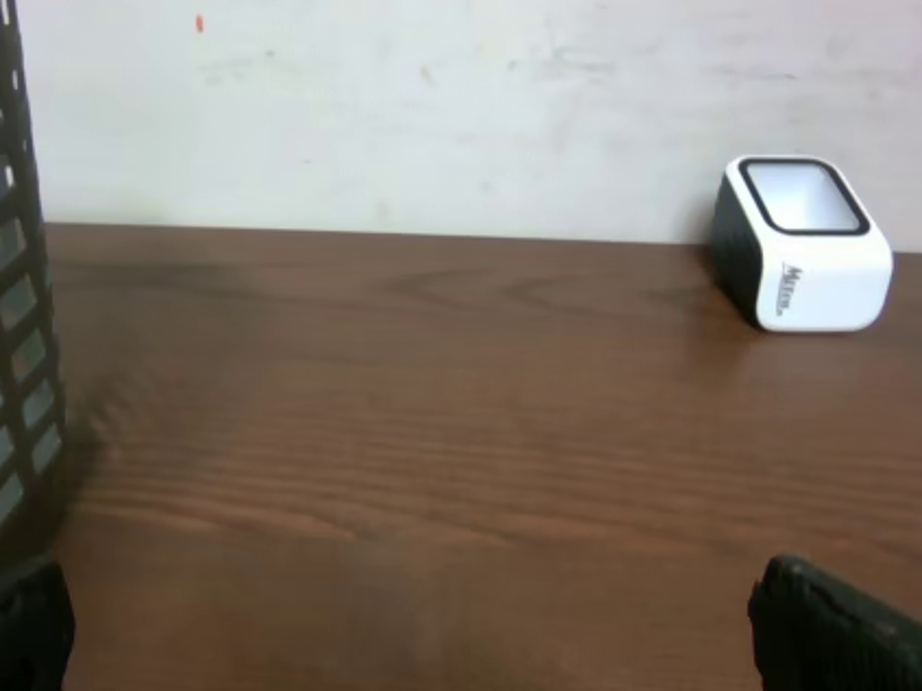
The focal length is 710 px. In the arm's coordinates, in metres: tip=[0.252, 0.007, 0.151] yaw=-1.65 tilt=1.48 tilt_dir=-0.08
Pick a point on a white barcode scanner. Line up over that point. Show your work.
White barcode scanner: at (801, 249)
Where the gripper would land: below the image
Offset right in the image ≈ 0.252 m
Offset up in the image ≈ 0.352 m
Image right, in the arm's axes = (cos(yaw), sin(yaw)) = (cos(-1.65), sin(-1.65)) = (-0.079, -0.997)
Image up, in the arm's axes = (-sin(yaw), cos(yaw)) = (0.997, -0.079)
Move = offset right · image right + offset up · image up = 0.252 · (-0.079, -0.997) + 0.352 · (0.997, -0.079) = (0.331, -0.279) m
Target = tip + move = (0.252, 0.007) + (0.331, -0.279) = (0.583, -0.272) m
Distance to move = √(0.331² + (-0.279)²) = 0.433 m
Lined up already (within 0.02 m)? 0.433 ≥ 0.02, so no
